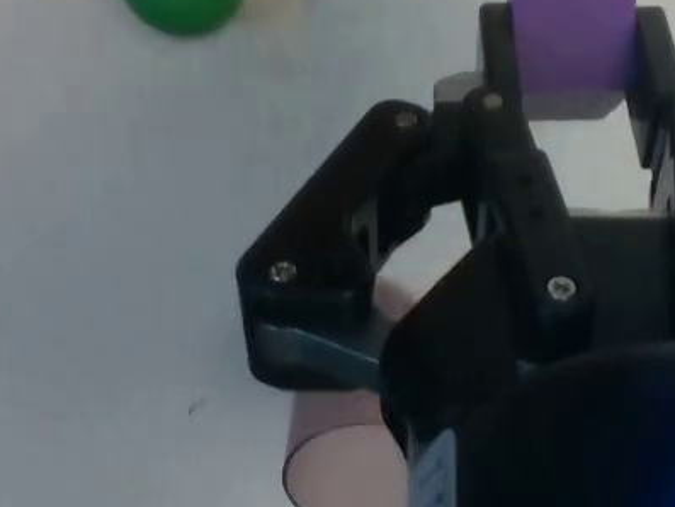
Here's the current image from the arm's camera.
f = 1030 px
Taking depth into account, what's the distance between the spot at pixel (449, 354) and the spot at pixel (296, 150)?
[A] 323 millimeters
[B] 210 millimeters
A
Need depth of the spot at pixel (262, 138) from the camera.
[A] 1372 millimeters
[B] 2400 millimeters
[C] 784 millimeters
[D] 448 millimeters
D
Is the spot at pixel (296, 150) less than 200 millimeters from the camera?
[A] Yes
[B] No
B
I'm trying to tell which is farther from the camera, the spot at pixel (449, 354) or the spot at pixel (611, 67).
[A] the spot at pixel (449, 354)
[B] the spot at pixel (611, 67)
B
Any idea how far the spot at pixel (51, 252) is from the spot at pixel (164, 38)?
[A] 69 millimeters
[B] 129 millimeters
B
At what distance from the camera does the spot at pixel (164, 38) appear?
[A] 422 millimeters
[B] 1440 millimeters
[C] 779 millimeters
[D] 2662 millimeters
A
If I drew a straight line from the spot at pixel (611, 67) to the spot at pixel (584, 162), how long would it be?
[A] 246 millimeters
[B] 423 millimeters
A
